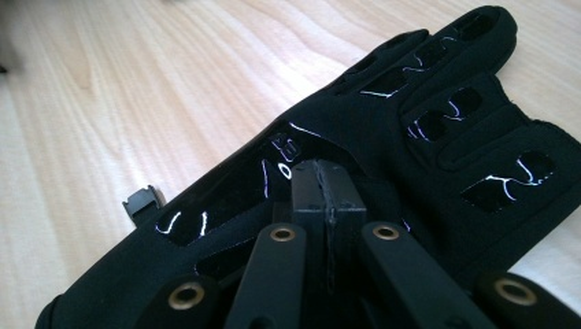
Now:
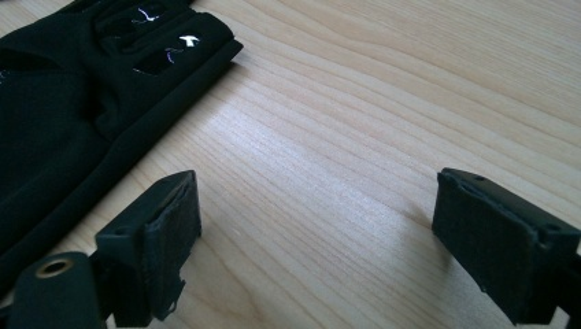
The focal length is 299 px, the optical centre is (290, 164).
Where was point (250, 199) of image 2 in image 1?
out of view
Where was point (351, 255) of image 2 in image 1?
out of view
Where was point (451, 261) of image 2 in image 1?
out of view
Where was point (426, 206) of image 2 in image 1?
out of view
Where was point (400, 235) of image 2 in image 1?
out of view
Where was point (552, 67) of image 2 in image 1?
out of view
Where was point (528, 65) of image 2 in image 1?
out of view
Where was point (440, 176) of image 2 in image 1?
on the gripper
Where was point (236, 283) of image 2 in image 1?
out of view
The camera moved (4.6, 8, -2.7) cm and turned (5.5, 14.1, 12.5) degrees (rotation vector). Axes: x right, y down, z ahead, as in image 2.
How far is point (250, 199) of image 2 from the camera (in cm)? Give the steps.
Match in image 1: out of view, so can't triangulate
Depth ≈ 10.8 cm
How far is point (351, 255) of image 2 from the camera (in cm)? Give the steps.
Match in image 1: out of view, so can't triangulate
Depth ≈ 9.9 cm
